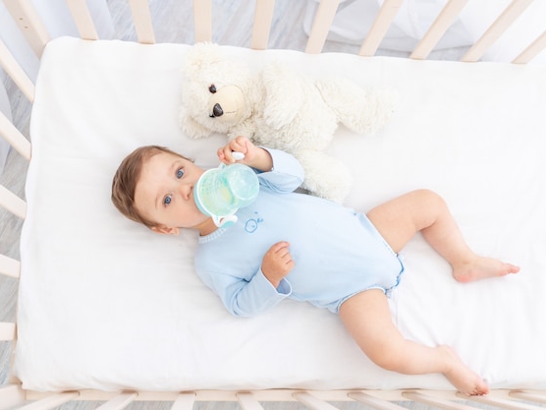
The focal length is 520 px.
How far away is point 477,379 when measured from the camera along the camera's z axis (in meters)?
1.07

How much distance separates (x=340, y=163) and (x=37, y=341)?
75cm

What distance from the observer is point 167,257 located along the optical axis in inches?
44.8

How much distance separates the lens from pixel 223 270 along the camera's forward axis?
1.08 meters

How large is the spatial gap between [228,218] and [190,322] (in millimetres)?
253

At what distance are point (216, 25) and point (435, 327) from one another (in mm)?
1123

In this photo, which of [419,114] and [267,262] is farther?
[419,114]

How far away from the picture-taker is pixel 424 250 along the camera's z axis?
1161mm

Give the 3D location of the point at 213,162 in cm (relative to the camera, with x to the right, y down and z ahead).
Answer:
(-13, -10, 117)

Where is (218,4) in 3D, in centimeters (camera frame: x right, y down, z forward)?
(-17, -64, 166)

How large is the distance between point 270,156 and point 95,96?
1.49ft

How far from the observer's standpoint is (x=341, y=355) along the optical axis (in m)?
1.10

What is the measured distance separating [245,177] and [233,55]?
1.21 ft

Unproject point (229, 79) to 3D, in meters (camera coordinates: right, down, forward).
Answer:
(-0.09, -0.26, 1.08)

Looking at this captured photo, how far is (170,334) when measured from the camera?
43.3 inches

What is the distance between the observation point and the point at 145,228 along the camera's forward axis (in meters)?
1.15

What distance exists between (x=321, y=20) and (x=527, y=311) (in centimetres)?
78

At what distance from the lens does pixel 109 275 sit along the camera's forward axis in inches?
44.2

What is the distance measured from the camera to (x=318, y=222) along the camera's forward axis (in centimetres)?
109
